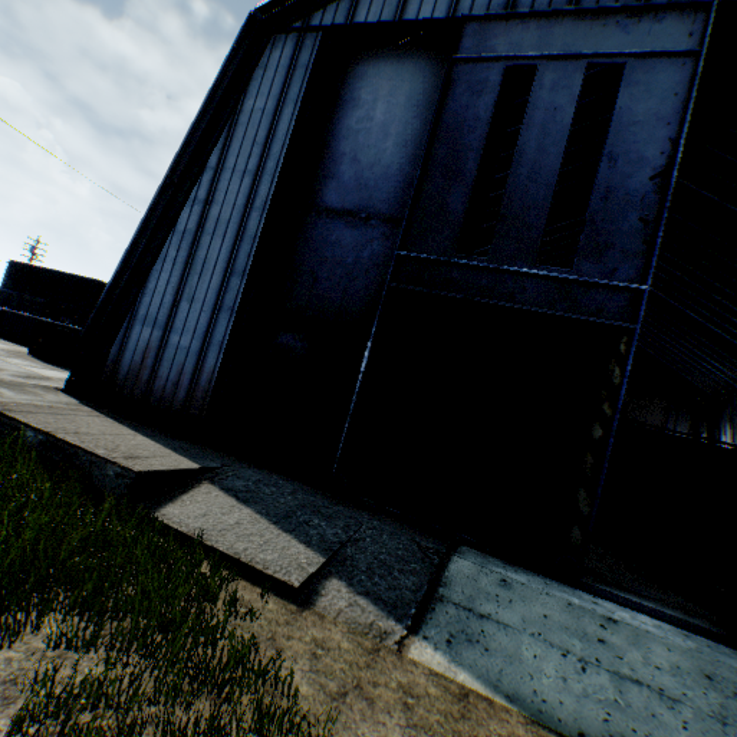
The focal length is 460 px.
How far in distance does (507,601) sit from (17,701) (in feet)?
18.1

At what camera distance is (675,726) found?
500 centimetres

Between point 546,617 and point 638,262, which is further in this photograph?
point 638,262

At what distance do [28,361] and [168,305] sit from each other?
13.3 metres

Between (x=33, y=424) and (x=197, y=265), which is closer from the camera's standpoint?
(x=33, y=424)

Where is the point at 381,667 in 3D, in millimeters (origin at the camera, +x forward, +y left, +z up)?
(4875, -125, -3115)

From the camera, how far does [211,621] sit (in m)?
4.46

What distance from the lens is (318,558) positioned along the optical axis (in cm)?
644

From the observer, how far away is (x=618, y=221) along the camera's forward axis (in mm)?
8276

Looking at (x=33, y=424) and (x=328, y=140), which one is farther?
(x=328, y=140)

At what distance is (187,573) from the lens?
5.19 metres

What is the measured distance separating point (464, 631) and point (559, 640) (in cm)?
123

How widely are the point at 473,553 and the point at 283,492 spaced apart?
341 centimetres

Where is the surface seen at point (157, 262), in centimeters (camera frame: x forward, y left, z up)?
(1195, 560, 283)

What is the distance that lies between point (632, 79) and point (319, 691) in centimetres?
1078

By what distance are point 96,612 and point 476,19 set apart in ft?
40.2

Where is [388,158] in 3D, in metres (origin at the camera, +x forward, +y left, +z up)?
(10.73, -0.45, 4.95)

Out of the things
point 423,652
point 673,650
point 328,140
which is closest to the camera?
point 423,652

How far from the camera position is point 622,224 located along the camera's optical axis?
324 inches

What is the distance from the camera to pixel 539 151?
8.93 m

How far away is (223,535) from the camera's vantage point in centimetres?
651

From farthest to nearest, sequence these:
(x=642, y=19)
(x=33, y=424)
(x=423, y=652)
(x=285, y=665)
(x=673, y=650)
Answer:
(x=642, y=19), (x=33, y=424), (x=673, y=650), (x=423, y=652), (x=285, y=665)

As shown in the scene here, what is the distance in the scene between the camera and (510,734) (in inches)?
174
